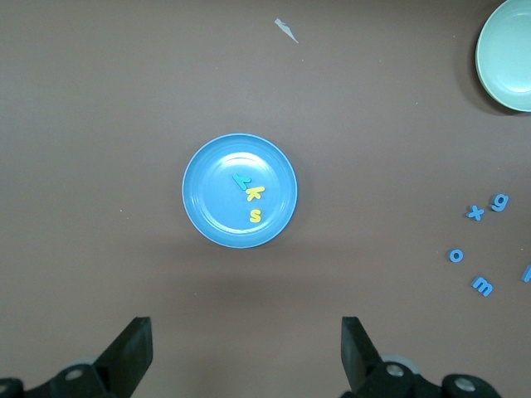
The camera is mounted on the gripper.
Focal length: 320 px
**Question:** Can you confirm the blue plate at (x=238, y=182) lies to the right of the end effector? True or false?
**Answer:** False

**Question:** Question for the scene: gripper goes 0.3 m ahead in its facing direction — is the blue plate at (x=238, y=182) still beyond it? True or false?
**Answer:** True

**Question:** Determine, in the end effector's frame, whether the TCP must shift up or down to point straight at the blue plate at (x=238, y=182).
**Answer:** Up

